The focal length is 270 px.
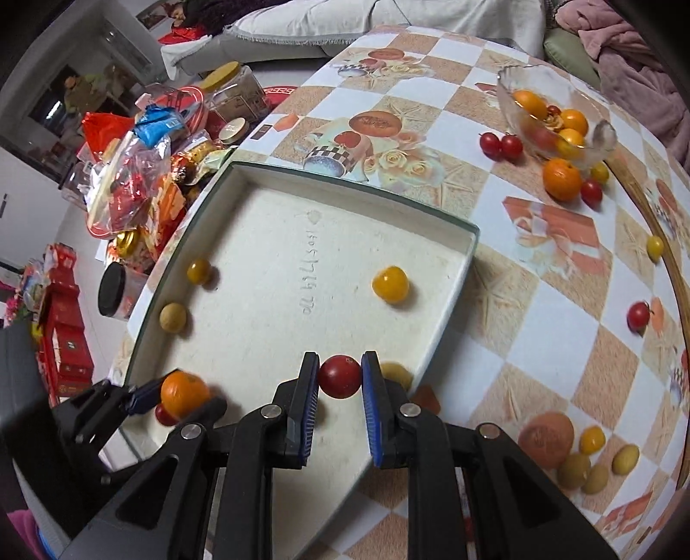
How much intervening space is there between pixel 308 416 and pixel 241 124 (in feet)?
1.97

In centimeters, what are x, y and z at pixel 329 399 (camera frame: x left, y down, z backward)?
(0.6, 6.9, -16.3)

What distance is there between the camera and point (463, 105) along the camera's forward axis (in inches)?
7.74

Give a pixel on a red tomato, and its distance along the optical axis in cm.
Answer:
[341, 376], 10.7 cm

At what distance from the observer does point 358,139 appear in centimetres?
21.4

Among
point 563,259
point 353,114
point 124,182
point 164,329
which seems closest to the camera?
point 563,259

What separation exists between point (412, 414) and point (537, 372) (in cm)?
12.4

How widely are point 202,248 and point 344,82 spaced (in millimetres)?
256

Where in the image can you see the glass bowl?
(513, 82)

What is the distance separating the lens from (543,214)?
0.15 m

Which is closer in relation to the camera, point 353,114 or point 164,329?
point 164,329

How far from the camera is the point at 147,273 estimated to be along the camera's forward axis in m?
0.52

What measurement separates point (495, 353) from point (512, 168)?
0.500 feet

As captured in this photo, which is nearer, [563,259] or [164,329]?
[563,259]

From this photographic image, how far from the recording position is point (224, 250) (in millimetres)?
217

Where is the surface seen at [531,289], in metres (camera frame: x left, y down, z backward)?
(-0.132, -0.003, -0.146)

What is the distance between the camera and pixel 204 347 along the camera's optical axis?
0.20m

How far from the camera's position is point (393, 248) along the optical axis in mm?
177

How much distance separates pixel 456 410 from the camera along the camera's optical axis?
14.3 cm
